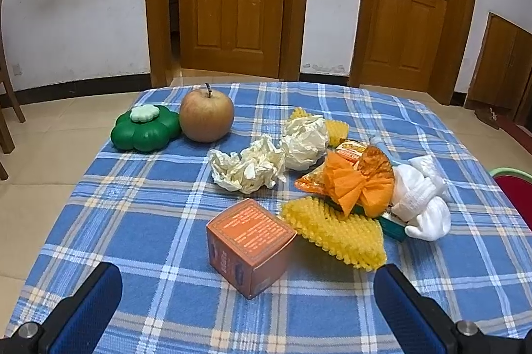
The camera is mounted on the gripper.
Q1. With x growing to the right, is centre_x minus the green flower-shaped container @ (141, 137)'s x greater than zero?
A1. Yes.

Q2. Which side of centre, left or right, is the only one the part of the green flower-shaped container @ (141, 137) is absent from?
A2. Right.

